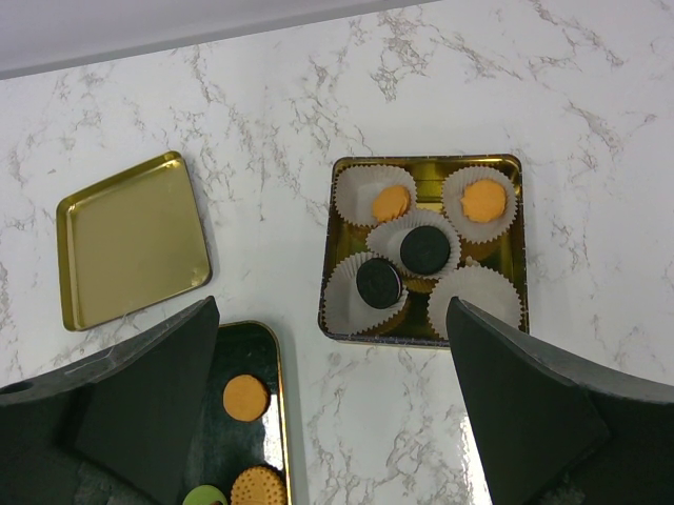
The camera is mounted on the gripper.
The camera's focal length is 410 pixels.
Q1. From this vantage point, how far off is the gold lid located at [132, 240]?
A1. 477 mm

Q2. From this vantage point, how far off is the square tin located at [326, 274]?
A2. 370 mm

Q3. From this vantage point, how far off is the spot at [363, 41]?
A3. 501 mm

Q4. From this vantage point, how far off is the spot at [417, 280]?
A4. 381 mm

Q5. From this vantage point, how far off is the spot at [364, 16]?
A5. 513 mm

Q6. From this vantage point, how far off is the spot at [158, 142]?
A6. 515 mm

